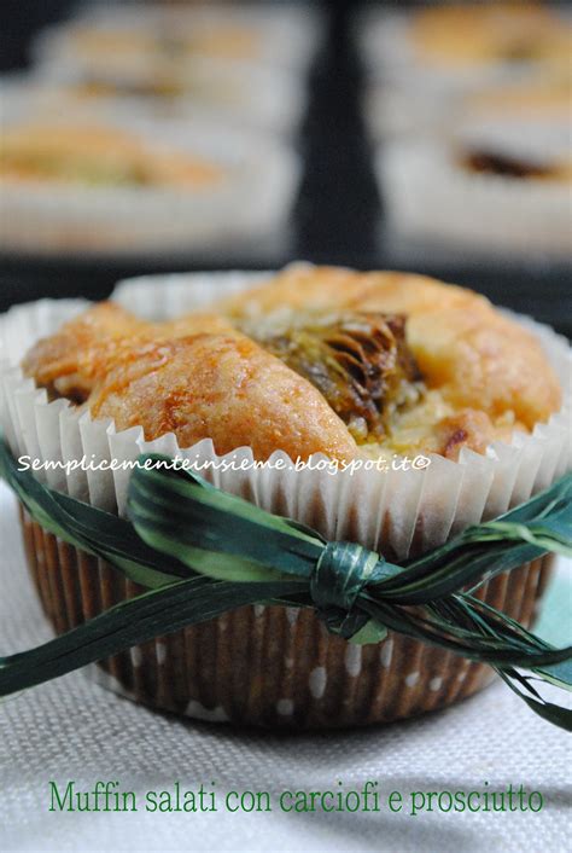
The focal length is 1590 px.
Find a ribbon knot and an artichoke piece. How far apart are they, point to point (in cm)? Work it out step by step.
Ribbon knot: at (343, 585), depth: about 18.3 cm
Artichoke piece: at (350, 365), depth: about 20.4 cm
Gap across the image: about 2.6 cm
Depth gap = 20.4 - 18.3 = 2.1 cm
Straight-line distance = sqrt(gap across the image^2 + depth gap^2) = sqrt(2.6^2 + 2.1^2) = 3.3 cm
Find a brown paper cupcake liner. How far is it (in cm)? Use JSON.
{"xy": [267, 651], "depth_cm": 19.5}
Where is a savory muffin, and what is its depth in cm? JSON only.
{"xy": [295, 405], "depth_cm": 19.1}
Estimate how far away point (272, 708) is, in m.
0.20
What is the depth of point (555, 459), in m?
0.20
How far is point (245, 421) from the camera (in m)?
0.19
